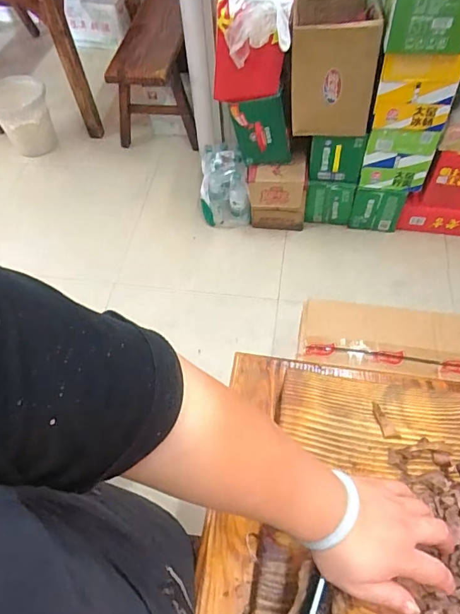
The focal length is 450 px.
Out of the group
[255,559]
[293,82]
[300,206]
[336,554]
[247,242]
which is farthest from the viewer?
[247,242]

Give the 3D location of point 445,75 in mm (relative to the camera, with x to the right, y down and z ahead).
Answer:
(576, -619, 1195)

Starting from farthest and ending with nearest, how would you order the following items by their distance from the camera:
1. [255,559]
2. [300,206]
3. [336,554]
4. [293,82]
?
1. [300,206]
2. [293,82]
3. [255,559]
4. [336,554]

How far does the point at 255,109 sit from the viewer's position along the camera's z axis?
145.1 cm

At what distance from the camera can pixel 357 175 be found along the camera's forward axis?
1541 mm

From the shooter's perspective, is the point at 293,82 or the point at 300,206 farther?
the point at 300,206

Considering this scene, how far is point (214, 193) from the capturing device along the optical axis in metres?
1.709

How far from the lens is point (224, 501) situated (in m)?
0.342

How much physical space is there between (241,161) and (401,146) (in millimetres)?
543

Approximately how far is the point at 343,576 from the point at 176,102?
1.909 metres

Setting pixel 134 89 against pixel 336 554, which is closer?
pixel 336 554

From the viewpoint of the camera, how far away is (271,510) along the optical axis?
357mm

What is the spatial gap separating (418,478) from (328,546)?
0.209 meters

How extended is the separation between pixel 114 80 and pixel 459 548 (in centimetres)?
198.1

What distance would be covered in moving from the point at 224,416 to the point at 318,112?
50.12 inches

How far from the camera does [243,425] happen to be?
33.3 centimetres

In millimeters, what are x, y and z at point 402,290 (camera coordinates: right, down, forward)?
(633, -60, 1650)

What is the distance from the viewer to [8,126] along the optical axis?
2156 mm

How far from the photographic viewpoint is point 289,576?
0.490m

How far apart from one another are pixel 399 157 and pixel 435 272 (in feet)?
1.472

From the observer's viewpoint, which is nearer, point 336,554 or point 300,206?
point 336,554

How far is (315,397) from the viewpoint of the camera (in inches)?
23.51

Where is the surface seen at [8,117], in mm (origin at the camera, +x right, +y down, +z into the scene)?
(-1015, -869, 2091)
